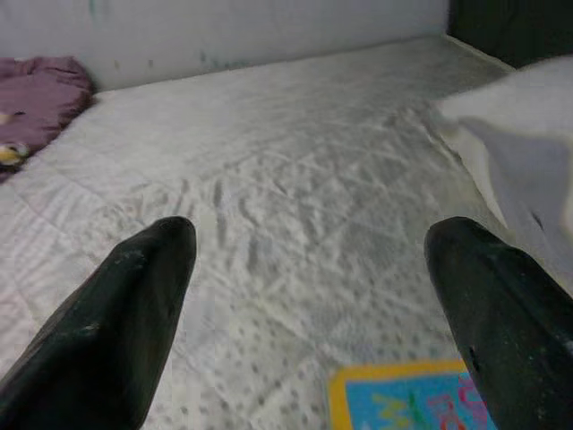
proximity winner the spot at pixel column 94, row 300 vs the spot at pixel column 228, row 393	the spot at pixel column 94, row 300
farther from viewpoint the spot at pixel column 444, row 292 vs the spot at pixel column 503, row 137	the spot at pixel column 503, row 137
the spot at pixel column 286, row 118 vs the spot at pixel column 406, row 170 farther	the spot at pixel column 286, row 118
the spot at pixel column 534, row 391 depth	6.1 cm
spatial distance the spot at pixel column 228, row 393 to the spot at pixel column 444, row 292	31.9 cm
